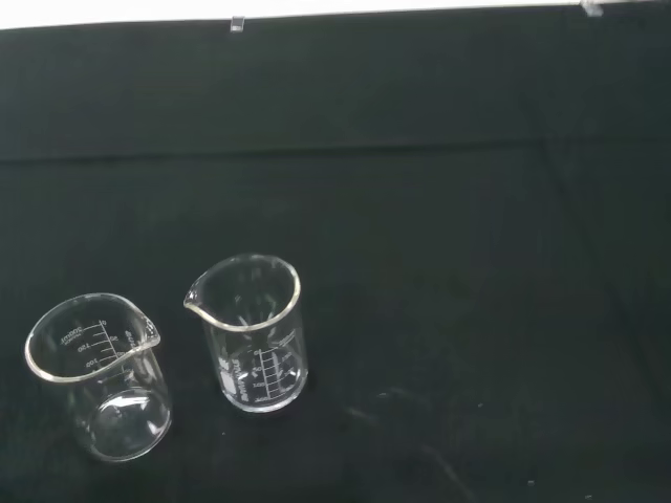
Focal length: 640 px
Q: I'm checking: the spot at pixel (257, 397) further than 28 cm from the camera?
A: Yes.
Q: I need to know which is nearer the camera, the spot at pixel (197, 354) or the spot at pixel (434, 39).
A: The spot at pixel (197, 354).
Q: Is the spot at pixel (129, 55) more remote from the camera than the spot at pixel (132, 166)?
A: Yes.
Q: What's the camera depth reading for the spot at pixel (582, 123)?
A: Approximately 69.8 cm.
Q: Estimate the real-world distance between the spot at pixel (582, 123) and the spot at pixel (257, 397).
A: Approximately 47.5 cm.
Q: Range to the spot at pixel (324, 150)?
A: Approximately 67.7 cm.
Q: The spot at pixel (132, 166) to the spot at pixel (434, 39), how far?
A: Approximately 42.9 cm.
